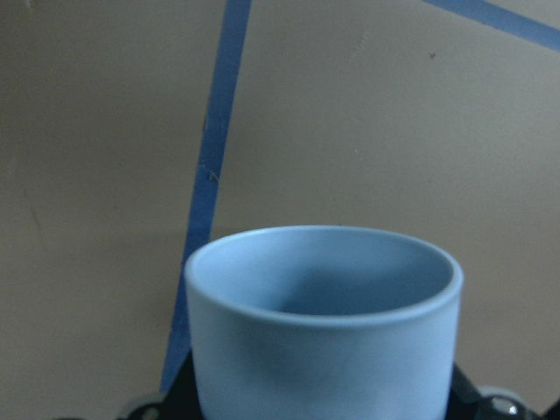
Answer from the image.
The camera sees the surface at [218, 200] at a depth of 17.4 cm.
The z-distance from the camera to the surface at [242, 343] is 10.3 cm.
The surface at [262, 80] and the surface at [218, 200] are 5.4 cm apart.
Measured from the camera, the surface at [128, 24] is 15.3 cm away.
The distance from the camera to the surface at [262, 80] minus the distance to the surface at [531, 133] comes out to -4.1 cm.
